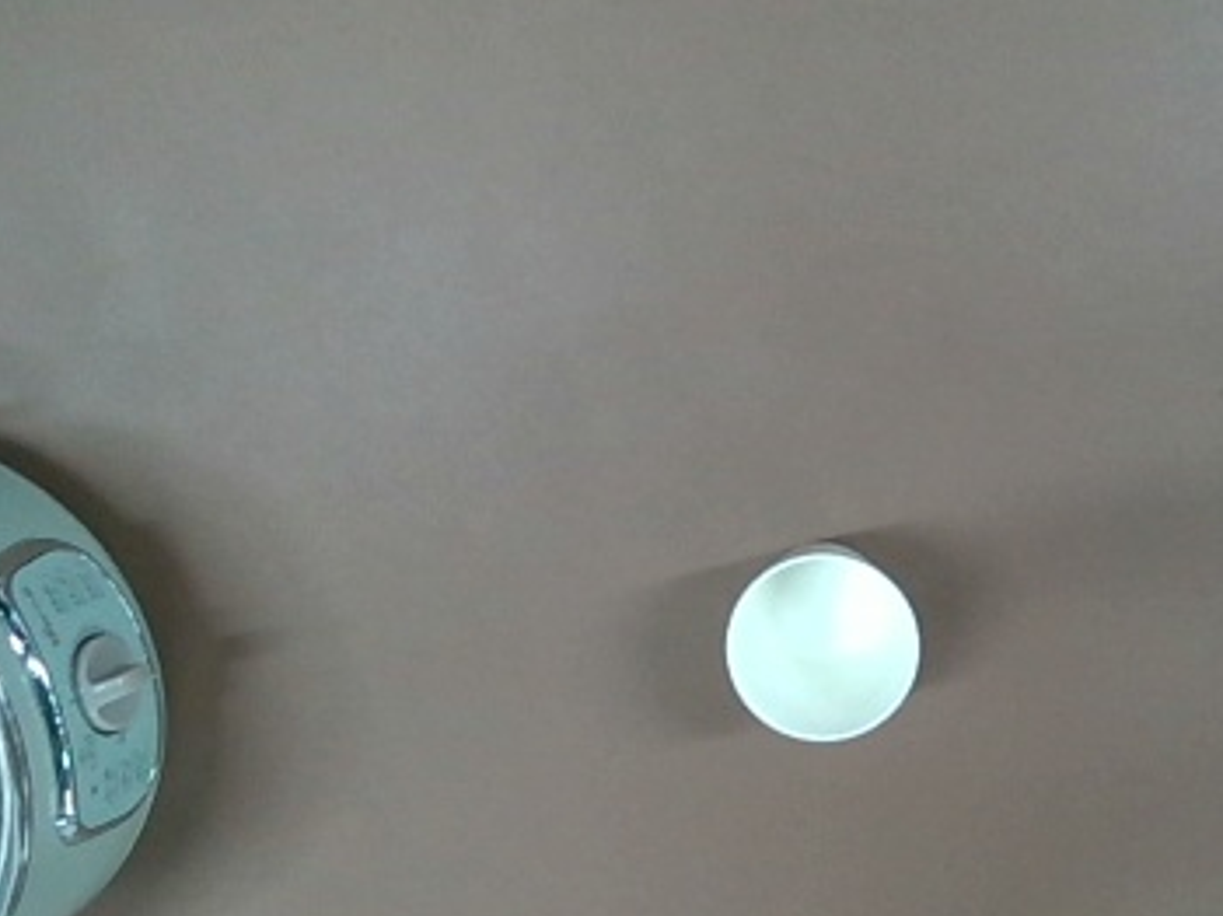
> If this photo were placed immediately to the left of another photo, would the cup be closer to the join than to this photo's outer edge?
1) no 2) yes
2
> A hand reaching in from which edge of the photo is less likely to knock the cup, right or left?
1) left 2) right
1
